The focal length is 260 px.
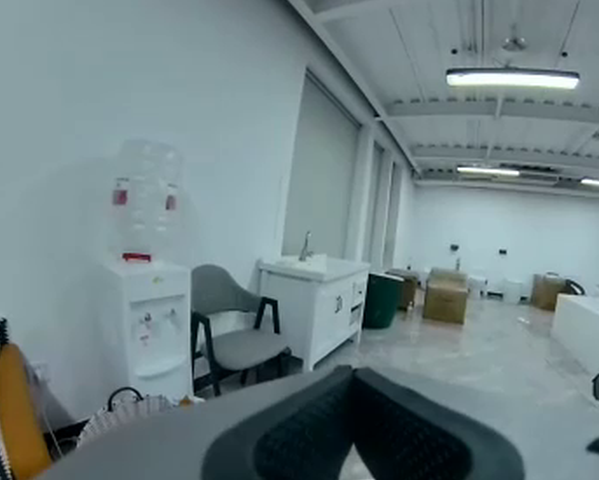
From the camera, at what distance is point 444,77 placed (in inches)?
91.95

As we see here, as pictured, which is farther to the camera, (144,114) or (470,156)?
(470,156)

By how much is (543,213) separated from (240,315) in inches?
221.35

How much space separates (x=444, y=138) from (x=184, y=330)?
463.1cm

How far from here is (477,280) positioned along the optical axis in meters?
4.491

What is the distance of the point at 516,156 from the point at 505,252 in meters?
1.921

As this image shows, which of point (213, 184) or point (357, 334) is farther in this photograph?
point (357, 334)

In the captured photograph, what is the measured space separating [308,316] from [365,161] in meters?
2.429

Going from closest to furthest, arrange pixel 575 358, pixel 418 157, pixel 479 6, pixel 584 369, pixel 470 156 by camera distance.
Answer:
pixel 479 6 < pixel 584 369 < pixel 575 358 < pixel 470 156 < pixel 418 157

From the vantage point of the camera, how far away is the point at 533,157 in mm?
3348

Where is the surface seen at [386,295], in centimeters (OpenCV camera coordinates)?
(93.6, 61.7, 271.7)

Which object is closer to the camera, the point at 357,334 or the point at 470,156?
the point at 357,334

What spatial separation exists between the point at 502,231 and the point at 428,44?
4051 mm

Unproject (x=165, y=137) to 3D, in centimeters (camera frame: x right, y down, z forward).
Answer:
(-66.7, -49.2, 121.6)

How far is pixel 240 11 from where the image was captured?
1.372 metres

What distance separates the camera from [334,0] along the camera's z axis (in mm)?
1538

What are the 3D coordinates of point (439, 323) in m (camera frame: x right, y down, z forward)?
(1.806, 1.131, 3.055)

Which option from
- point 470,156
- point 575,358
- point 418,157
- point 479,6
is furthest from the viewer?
point 418,157

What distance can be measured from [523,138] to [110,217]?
196.45 inches

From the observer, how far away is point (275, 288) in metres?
1.795

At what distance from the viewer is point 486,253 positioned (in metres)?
4.398

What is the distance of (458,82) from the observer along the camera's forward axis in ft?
6.158

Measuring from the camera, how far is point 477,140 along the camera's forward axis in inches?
144.42
